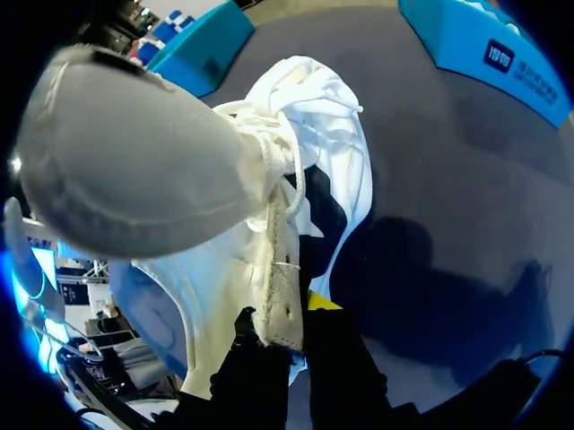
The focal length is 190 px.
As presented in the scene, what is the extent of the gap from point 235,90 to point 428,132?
1.040 feet

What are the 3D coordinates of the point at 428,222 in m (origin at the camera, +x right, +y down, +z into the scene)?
(0.124, 0.002, 0.152)

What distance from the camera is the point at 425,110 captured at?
0.527 feet

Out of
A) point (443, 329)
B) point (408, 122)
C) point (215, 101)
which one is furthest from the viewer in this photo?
point (215, 101)

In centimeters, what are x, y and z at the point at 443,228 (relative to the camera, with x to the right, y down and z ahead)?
(14.1, 0.8, 14.5)

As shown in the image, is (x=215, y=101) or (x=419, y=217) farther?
(x=215, y=101)

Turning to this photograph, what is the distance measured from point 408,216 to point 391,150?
72 mm

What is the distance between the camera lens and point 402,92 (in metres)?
0.172

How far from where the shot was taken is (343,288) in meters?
0.173

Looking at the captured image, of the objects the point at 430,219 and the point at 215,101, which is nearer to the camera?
the point at 430,219

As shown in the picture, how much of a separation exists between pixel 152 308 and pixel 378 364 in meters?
0.437

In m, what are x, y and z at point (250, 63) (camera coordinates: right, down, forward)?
(-0.100, -0.321, 0.276)

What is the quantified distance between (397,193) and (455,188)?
0.068 meters

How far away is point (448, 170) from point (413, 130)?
0.059 m

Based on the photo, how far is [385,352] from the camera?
146 millimetres

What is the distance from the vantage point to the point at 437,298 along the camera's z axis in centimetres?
13.8

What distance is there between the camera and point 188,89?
0.911 ft

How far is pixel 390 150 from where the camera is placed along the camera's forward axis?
17.3cm

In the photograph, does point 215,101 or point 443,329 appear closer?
point 443,329

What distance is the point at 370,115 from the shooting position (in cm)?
18.4

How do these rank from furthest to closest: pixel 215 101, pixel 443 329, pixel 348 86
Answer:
pixel 215 101, pixel 348 86, pixel 443 329

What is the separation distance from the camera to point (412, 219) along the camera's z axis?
0.520ft
